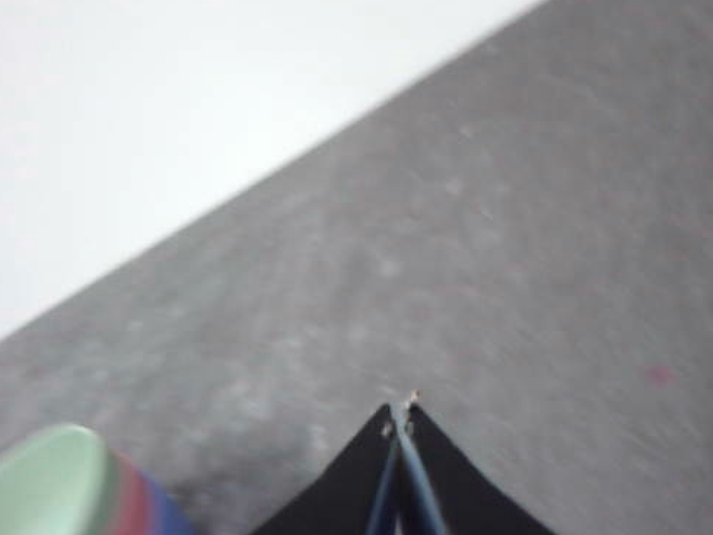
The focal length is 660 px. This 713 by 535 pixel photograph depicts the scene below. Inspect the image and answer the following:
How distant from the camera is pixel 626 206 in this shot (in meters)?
0.378

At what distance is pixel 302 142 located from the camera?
0.810 meters

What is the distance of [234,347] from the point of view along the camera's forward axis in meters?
0.552

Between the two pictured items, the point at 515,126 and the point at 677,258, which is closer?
the point at 677,258

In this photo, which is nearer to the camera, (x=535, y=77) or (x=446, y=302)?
(x=446, y=302)

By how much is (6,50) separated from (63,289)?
13.26 inches

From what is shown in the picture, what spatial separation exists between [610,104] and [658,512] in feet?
1.034

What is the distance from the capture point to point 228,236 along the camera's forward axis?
0.753m

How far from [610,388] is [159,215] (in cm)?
70.8

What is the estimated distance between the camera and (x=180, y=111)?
798 millimetres

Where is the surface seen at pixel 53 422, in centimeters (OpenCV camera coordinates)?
(-29.8, 15.3, 66.8)

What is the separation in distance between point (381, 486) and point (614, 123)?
0.414 m

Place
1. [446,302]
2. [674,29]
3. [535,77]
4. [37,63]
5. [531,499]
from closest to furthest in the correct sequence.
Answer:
[531,499], [446,302], [674,29], [535,77], [37,63]

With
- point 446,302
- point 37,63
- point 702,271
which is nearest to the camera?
point 702,271

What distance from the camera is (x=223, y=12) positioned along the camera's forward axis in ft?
2.397

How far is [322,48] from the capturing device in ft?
2.443

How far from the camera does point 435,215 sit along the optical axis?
50.8cm

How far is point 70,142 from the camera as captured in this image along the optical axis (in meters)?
0.833

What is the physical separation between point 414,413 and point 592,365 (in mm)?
212

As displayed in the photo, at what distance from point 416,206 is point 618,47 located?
0.665ft

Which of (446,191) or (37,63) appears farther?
(37,63)

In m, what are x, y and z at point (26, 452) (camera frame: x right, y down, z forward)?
(-0.172, 0.097, 0.354)

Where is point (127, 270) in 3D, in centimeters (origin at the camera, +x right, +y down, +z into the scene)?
(-30.1, 0.5, 89.4)
